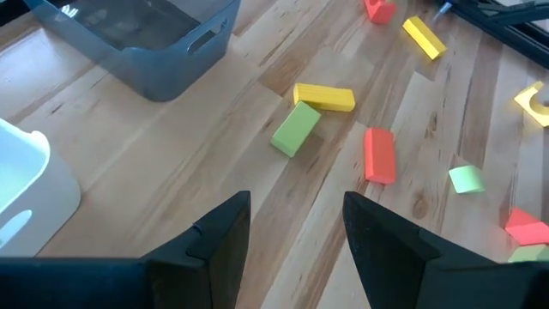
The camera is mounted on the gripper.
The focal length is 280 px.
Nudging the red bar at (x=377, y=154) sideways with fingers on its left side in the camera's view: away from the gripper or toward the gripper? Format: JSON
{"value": "away from the gripper"}
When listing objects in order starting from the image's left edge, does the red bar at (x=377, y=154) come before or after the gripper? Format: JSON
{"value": "after"}
